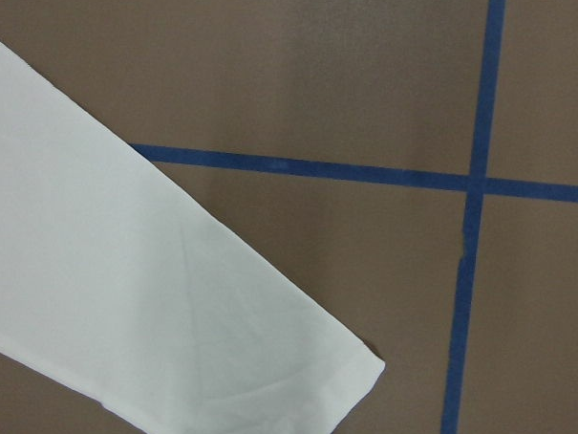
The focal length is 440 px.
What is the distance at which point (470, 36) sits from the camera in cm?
26.7

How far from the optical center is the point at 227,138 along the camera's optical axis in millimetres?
281

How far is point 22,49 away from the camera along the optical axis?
29.2cm

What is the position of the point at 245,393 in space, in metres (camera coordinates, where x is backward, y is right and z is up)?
(-0.284, -0.028, -0.113)

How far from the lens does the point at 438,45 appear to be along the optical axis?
0.268 meters

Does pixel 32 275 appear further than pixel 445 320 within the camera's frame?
Yes

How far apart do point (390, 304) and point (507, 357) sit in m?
0.078

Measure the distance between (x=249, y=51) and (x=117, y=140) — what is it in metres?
0.102

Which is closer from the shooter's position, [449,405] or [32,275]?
[449,405]

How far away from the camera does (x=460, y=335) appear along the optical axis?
273mm

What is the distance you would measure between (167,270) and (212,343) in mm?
56

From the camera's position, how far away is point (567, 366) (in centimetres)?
26.9

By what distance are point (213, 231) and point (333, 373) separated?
0.385 feet

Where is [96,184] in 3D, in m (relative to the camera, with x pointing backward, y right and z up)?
(-0.289, -0.126, 0.021)

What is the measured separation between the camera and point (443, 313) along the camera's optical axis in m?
0.273

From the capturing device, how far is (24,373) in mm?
301

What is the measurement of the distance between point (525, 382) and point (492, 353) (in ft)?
0.089

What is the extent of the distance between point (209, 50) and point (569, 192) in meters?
0.238

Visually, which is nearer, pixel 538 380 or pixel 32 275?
pixel 538 380

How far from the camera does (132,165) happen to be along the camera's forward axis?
286 mm

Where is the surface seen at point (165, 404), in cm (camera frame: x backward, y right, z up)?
(-28.9, -8.1, -12.3)
